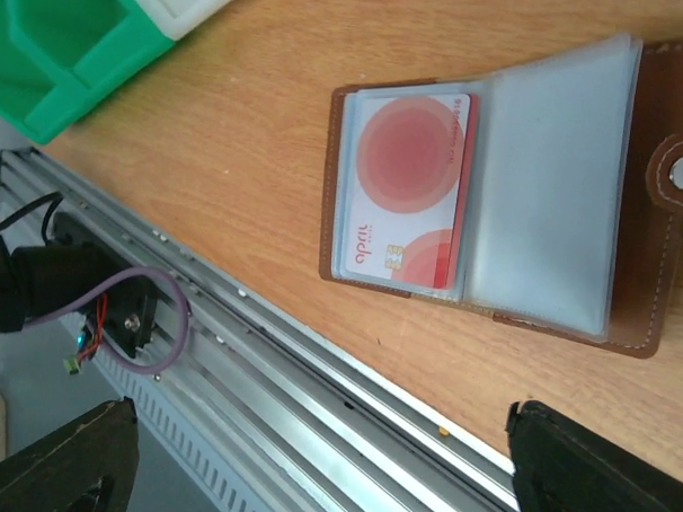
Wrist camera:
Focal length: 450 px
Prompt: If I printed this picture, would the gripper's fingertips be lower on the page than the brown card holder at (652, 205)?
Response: Yes.

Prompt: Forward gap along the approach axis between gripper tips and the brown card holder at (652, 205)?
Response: The brown card holder at (652, 205) is 68 mm ahead.

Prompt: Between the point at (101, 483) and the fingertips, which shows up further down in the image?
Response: In the image, the point at (101, 483) appears further down.

